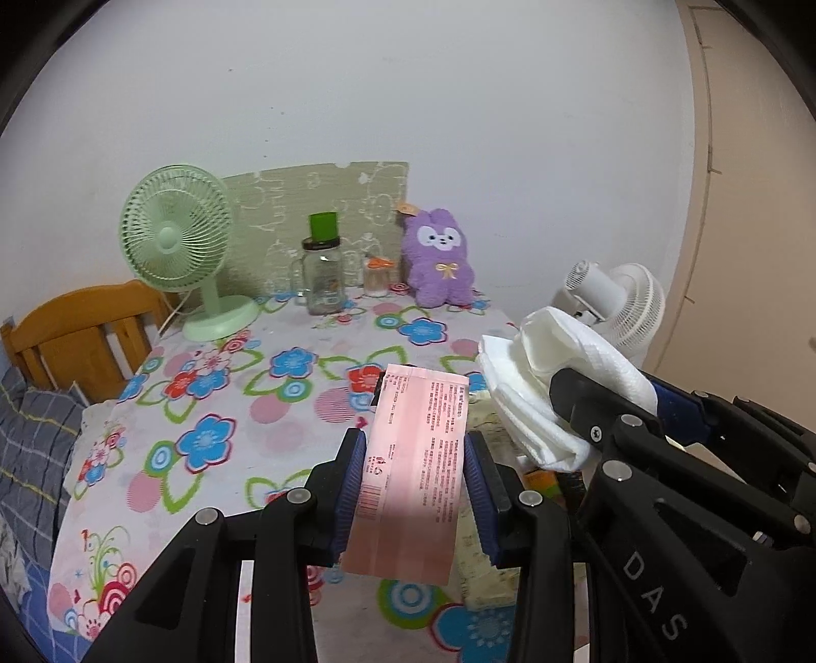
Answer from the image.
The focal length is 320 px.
1. Is the purple plush bunny too wide to fit in a gripper that opens to 8.8 inches? Answer in JSON.
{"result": false}
2. Tell me whether the purple plush bunny has to head closer to the camera or farther from the camera to reach the white cloth near (519, 366). Answer in JSON.
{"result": "closer"}
3. Considering the location of the purple plush bunny near (434, 245), what displacement along the camera's left/right, up/down and forward/back would the pink packet near (403, 528) need to reach it? (Unit: inches) Use signs: + is left and down and forward. Answer in JSON.
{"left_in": -1.9, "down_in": -11.1, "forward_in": 19.4}
